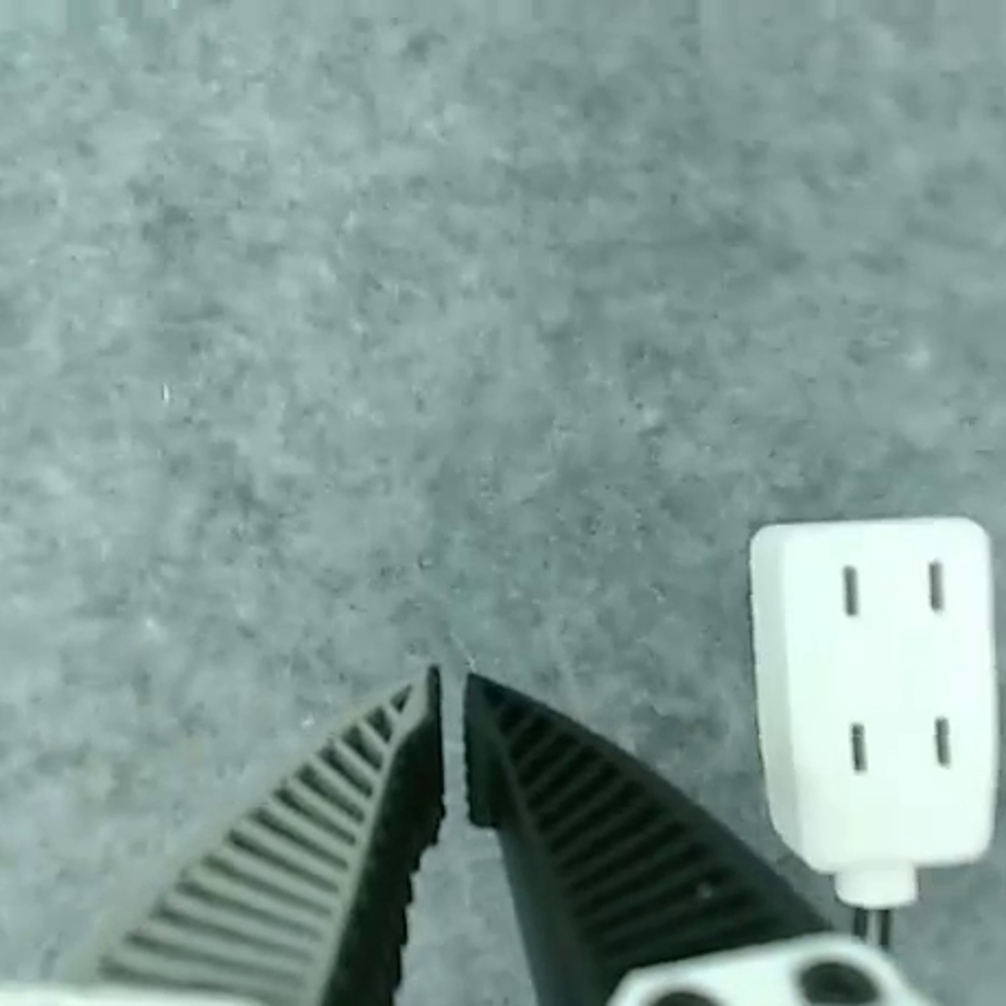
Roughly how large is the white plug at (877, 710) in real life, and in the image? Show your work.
True size ~ 5.8 cm
Edges: (869, 520), (887, 909)
Apparent size = sqrt((887 - 869)**2 + (909 - 520)**2) = 389 px
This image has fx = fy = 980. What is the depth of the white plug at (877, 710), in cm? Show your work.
Depth = focal length * true size / apparent size = 980 * 5.8 / 389 = 14.6 cm
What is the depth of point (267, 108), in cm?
16.0
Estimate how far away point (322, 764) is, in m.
0.106
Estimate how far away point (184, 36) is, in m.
0.160
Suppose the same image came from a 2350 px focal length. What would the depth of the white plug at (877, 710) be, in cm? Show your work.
Depth = focal length * true size / apparent size = 2350 * 5.8 / 389 = 35.0 cm
